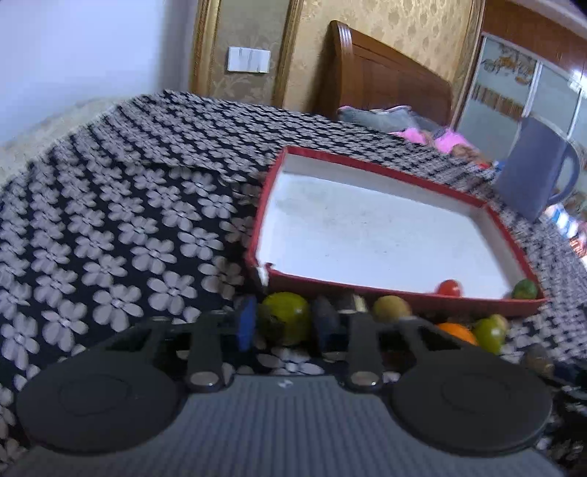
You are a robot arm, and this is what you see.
Operator: delta depth the surface at (164, 49) vs the surface at (248, 395), in cm?
Robot: 63.0
Operator: Depth estimate for the surface at (91, 89), please. In cm, please.
Robot: 58.1
Operator: Estimate the extra distance from the camera to the surface at (348, 72) compared with the surface at (219, 31). In cm, please.
Robot: 36.0
Operator: Which of the surface at (463, 88) and the surface at (340, 392) is the camera farther from?
Robot: surface at (463, 88)
Operator: I'm wondering how far the surface at (348, 72) is from the surface at (164, 49). In cm, please.
Robot: 78.2
Operator: Quick check: how far is the surface at (463, 88) from the surface at (340, 392), in cm?
Robot: 341.6
